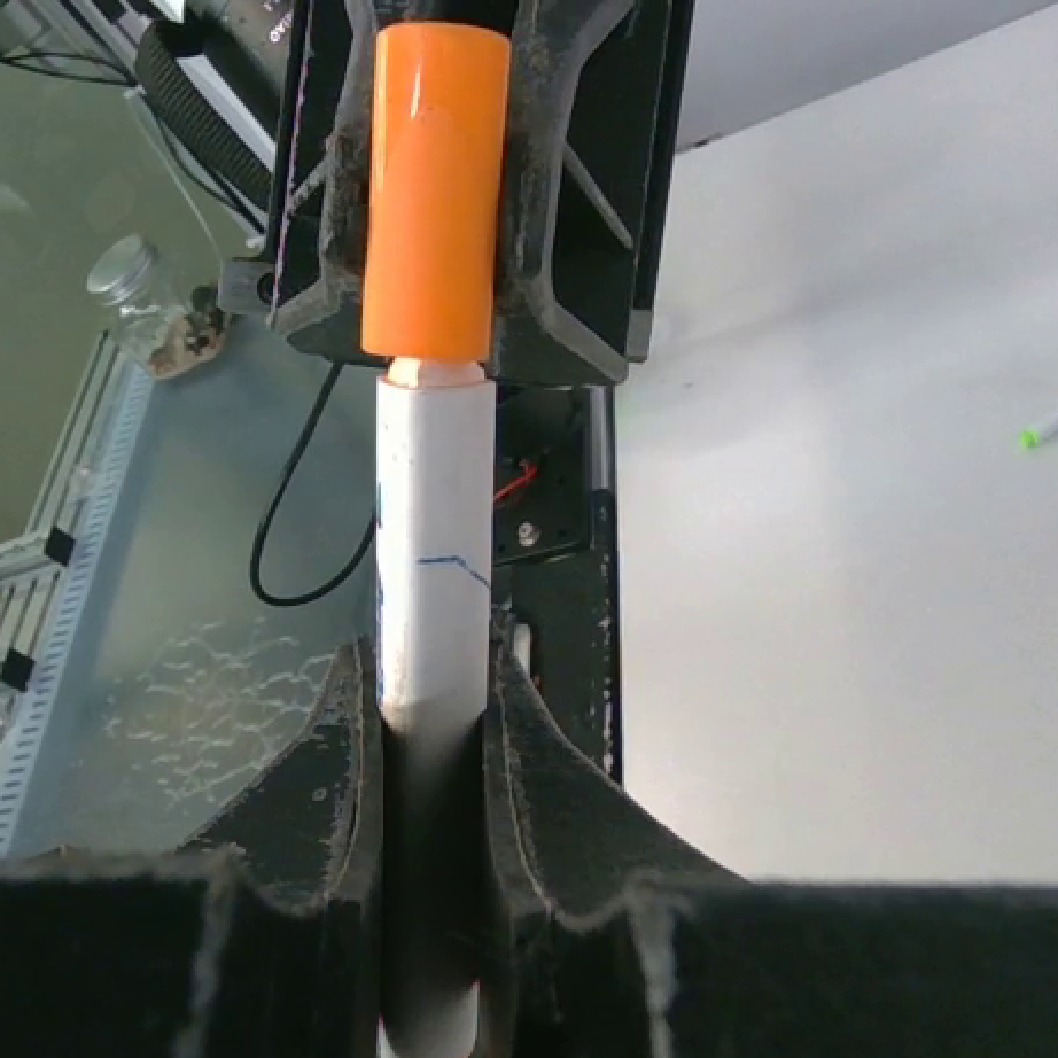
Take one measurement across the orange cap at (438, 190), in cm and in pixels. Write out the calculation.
True size ≈ 1.2 cm
Edge pixels: (373, 186), (497, 194)
Size in the image = sqrt((497 - 373)^2 + (194 - 186)^2) = 124 px
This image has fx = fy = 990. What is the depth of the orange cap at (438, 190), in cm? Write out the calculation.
Distance from the camera = focal length * true size / size in the image = 990 * 1.2 / 124 = 9.6 cm
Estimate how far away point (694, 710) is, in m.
0.502
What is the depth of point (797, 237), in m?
0.636
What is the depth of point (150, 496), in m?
0.860
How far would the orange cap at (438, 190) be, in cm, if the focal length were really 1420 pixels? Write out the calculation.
Distance from the camera = focal length * true size / size in the image = 1420 * 1.2 / 124 = 13.7 cm
